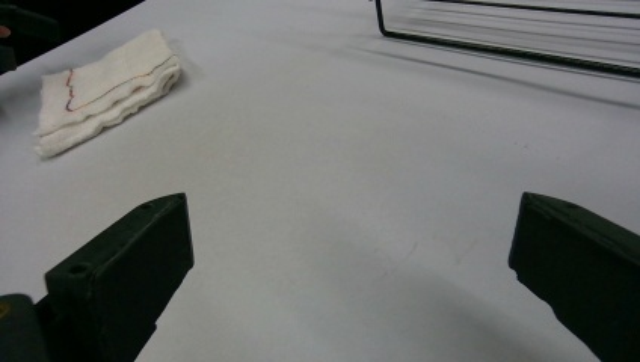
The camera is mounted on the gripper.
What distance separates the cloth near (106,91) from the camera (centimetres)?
30.7 centimetres
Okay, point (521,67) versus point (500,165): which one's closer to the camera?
point (500,165)
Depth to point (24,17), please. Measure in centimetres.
36.5 centimetres
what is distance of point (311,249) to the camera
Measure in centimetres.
15.8 centimetres
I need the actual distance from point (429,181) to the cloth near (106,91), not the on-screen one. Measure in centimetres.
30.5 centimetres
